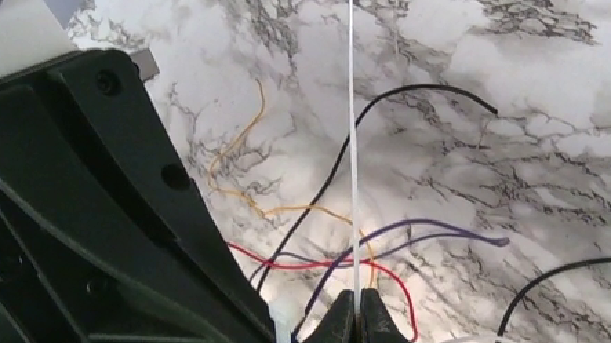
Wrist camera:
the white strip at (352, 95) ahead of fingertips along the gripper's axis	21.2 centimeters.
